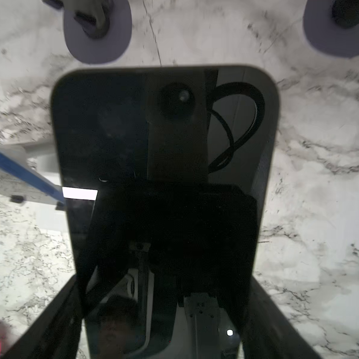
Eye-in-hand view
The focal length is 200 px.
How far is the point at (243, 329) from me, looking through this camera?
~78 millimetres.
between the point at (320, 128) and the point at (144, 162) which is further from camera
The point at (320, 128).
How far back from the lens is the point at (101, 152)?
~67 millimetres.
Depth of the point at (90, 74) from the viewer?
~60 millimetres.
What's the depth of the point at (150, 105) in this frame?
~63 millimetres.
Estimate how far from the lens the point at (65, 186) is.
~70 millimetres.
Could you work out the distance between the point at (90, 74) and the point at (243, 329)?
~98 millimetres.
